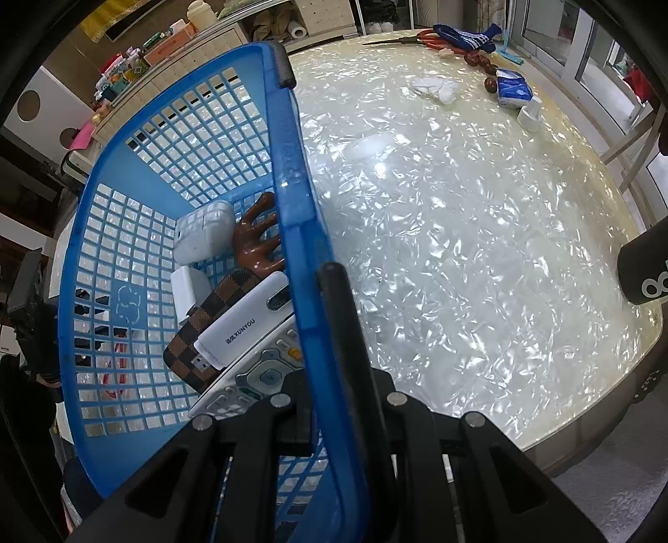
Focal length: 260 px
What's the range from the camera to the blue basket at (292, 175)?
6.6 cm
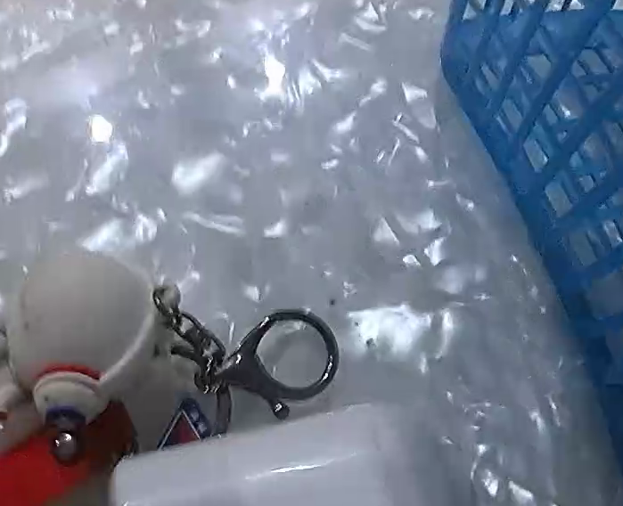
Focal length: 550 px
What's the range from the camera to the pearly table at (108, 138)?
11.8 cm
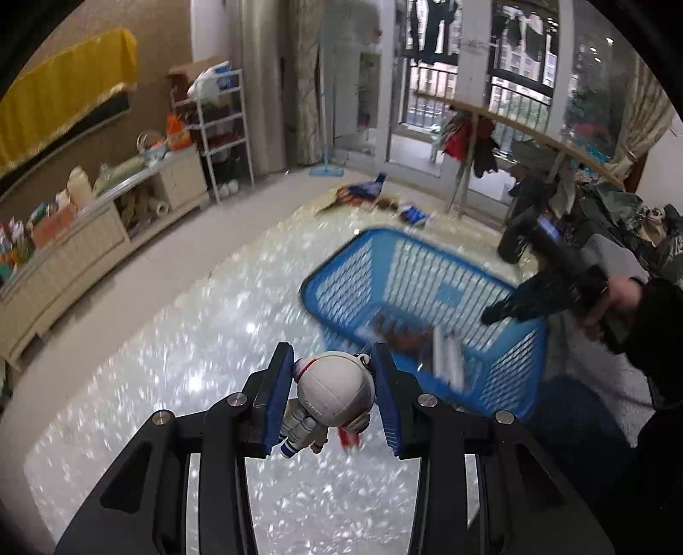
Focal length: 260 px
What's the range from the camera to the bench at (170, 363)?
34.5 cm
